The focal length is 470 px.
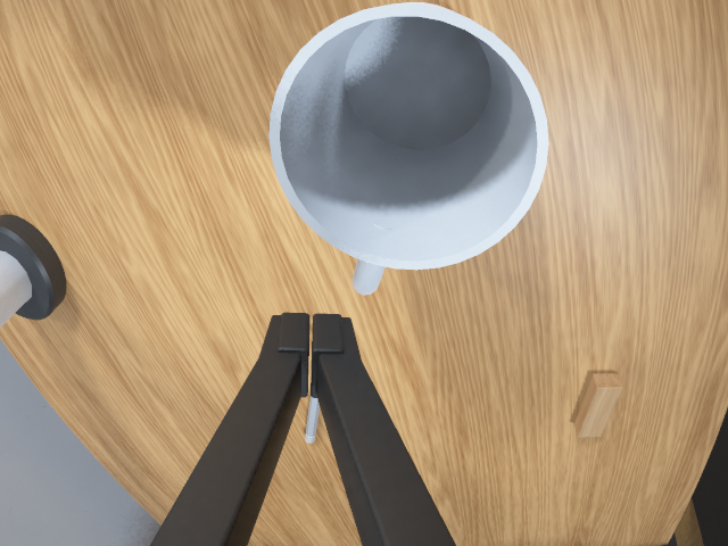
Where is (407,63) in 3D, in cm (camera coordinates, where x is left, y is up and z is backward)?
(-2.1, 9.5, -20.1)

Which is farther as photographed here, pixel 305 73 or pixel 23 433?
pixel 23 433

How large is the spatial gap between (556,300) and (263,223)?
17.6 cm

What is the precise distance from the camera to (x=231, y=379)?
1.116 feet

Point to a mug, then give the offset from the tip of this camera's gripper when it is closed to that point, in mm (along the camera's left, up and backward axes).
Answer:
(408, 138), offset (-39, 85, -73)

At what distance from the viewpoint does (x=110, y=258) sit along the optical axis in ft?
0.965

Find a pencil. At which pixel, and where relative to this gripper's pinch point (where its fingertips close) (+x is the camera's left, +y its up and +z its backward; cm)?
[312,420], offset (2.1, -9.0, -19.2)

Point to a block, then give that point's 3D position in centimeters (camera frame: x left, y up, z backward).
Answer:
[597,405], at (-15.9, -8.8, -28.5)

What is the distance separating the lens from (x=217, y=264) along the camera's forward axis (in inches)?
11.14

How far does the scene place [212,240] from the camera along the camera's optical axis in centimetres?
27.4

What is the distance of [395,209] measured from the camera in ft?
0.542

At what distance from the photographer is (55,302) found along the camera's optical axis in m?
0.307

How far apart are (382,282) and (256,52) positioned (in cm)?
14.4

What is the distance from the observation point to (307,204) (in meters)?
0.135

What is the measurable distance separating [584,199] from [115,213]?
278 millimetres

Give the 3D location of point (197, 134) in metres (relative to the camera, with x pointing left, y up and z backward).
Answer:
(0.089, 0.075, -0.238)

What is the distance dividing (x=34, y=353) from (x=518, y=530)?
50.9cm

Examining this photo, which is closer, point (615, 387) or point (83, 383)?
point (615, 387)

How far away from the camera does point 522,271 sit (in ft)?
0.839

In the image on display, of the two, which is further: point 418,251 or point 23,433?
point 23,433
